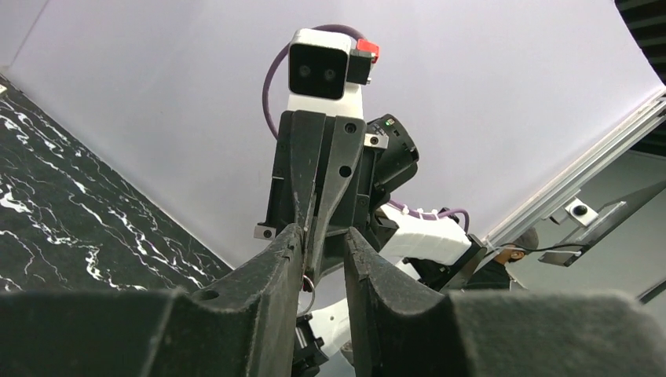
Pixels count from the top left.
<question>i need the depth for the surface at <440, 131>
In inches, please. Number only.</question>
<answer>29.0</answer>
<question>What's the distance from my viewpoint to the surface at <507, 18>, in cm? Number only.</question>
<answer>66.9</answer>
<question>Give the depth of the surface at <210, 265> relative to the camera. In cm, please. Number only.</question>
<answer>73.3</answer>
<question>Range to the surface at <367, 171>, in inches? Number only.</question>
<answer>10.2</answer>
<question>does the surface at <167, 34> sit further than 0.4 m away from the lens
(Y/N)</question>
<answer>Y</answer>
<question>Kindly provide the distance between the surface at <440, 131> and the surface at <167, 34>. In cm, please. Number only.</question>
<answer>60.4</answer>
